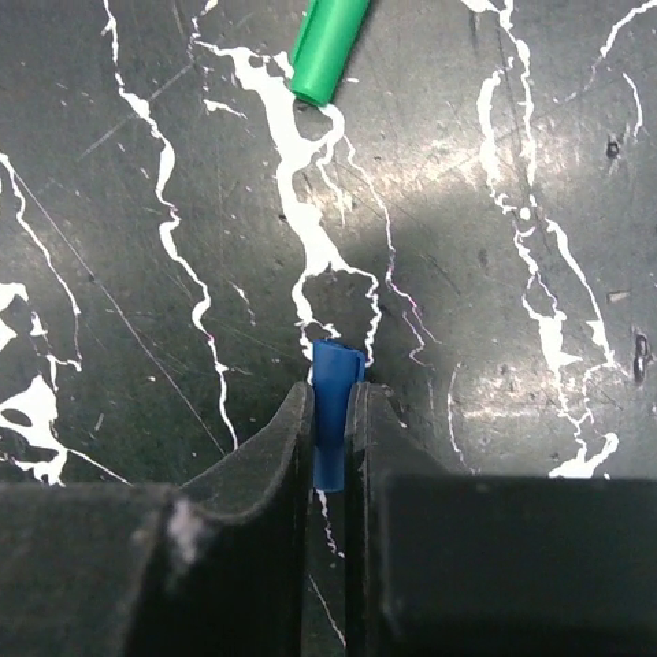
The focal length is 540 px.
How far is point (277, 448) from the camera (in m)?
0.094
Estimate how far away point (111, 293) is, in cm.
15.2
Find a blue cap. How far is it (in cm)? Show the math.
Location: (336, 367)
Edges: (328, 492), (340, 343)
Size in the image = sqrt((340 - 328)^2 + (492 - 343)^2) = 149 px
Actual size ≈ 4.0 cm
Distance = focal length * actual size / size in the image = 540 * 4.0 / 149 = 14.5 cm
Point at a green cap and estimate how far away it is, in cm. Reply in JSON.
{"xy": [331, 44], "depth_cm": 13.0}
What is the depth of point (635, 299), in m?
0.146
